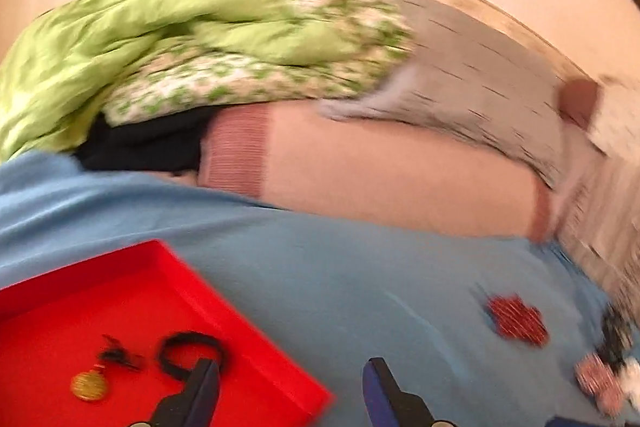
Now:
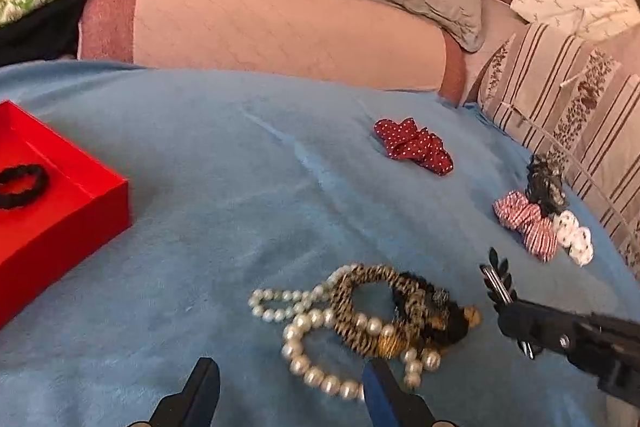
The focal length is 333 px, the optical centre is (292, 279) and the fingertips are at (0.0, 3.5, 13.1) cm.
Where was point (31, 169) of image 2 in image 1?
[206, 341]
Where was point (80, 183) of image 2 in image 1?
[265, 371]
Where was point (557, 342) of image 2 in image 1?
out of view
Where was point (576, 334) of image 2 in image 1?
out of view
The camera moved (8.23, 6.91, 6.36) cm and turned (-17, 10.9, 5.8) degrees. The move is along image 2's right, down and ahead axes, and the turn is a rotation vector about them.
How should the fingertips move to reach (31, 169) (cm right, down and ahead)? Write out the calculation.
In image 1: (206, 341)
Lens distortion: too large to triangulate
Estimated depth ≈ 18.9 cm
Right of the camera ≈ -20.3 cm
Down from the camera ≈ -8.6 cm
From the fingertips = (right, down, depth) - fingertips = (-20.3, -8.6, 18.9) - (0.0, 3.5, 13.1) = (-20.3, -12.1, 5.8) cm
Would the fingertips close on that exact spot? no
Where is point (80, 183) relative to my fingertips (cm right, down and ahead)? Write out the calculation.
In image 1: (265, 371)
Lens distortion: too large to triangulate
Estimated depth ≈ 19.8 cm
Right of the camera ≈ -15.3 cm
Down from the camera ≈ -6.9 cm
From the fingertips = (right, down, depth) - fingertips = (-15.3, -6.9, 19.8) - (0.0, 3.5, 13.1) = (-15.3, -10.4, 6.7) cm
Would the fingertips close on that exact spot? no
